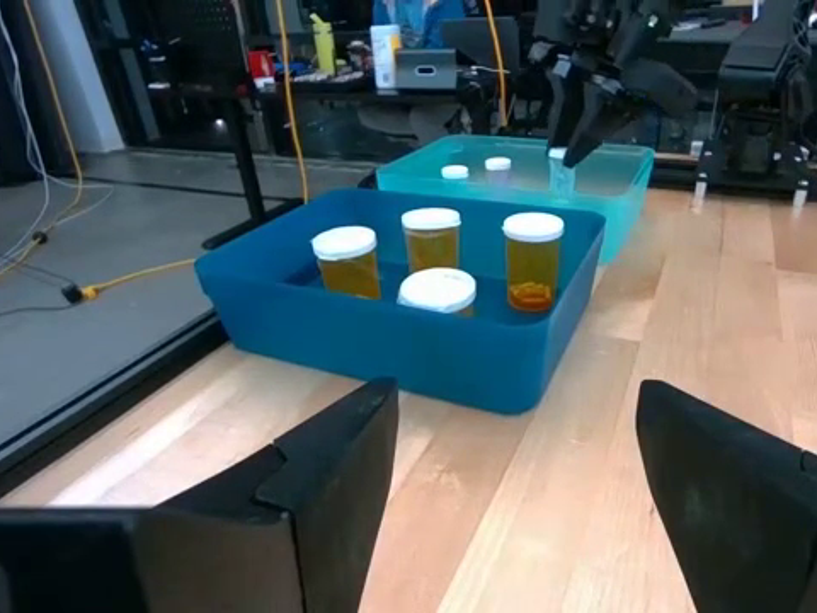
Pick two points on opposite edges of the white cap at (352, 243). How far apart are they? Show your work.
True size ≈ 4.5 cm
Edge pixels: (312, 243), (375, 243)
Size in the image = 375 − 312 = 63 px
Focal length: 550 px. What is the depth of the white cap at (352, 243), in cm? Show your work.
Depth = focal length × true size / size in the image = 550 × 4.5 / 63 = 39.3 cm
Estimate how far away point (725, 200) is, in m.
0.65
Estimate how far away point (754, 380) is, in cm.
35.1
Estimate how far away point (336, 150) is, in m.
3.36
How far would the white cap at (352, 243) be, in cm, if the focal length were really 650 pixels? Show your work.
Depth = focal length × true size / size in the image = 650 × 4.5 / 63 = 46.4 cm
